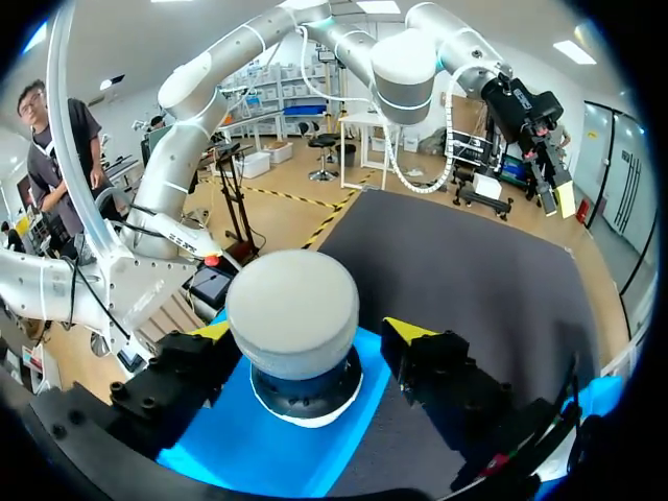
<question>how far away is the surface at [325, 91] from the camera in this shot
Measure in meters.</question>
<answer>3.241 m.</answer>
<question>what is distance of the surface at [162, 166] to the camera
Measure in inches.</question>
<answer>13.7 in.</answer>
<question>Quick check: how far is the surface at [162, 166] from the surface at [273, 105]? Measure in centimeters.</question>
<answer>444.2 cm.</answer>
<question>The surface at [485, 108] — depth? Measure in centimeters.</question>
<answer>151.6 cm.</answer>
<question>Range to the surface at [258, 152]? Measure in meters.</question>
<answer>2.599 m.</answer>
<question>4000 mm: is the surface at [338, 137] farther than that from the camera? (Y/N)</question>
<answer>N.</answer>
